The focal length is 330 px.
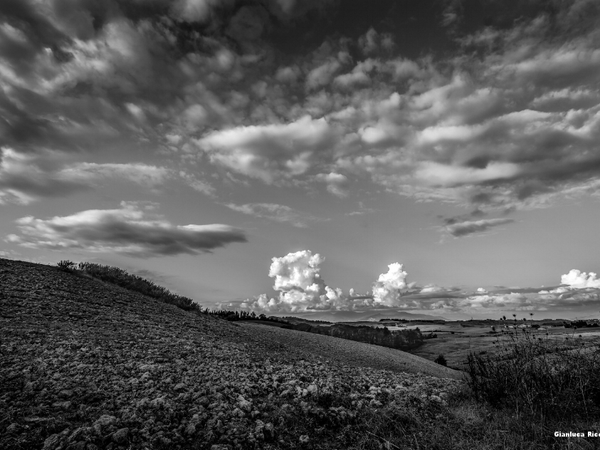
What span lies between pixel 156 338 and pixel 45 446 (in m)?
4.17

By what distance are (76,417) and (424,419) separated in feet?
16.6

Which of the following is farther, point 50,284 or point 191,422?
point 50,284

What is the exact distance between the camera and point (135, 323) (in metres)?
8.49

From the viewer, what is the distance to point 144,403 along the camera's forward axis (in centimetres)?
442

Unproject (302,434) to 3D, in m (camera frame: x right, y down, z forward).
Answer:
(0.04, 2.90, 4.56)

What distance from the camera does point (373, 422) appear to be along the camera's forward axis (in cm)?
508

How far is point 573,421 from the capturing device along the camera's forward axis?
5.27 m

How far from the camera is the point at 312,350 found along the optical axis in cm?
1032

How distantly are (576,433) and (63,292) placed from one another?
12097 millimetres

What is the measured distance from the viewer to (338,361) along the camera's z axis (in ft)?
30.2

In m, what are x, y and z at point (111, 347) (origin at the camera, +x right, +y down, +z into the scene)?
(-3.67, 2.38, 6.34)

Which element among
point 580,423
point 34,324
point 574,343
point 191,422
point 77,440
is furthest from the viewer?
point 574,343

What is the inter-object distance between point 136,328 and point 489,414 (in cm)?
766

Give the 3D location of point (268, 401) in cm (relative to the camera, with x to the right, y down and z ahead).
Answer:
(-50, 281, 524)

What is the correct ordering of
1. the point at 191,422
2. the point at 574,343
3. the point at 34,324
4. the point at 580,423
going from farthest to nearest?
the point at 574,343, the point at 34,324, the point at 580,423, the point at 191,422

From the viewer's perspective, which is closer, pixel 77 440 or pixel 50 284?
pixel 77 440

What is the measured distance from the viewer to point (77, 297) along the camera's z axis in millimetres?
9646

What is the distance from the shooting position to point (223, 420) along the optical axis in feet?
14.5

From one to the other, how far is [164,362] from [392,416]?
4.11 meters

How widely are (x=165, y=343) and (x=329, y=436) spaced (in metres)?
4.24

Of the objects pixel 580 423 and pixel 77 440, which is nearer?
pixel 77 440

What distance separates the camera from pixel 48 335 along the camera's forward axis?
636 cm
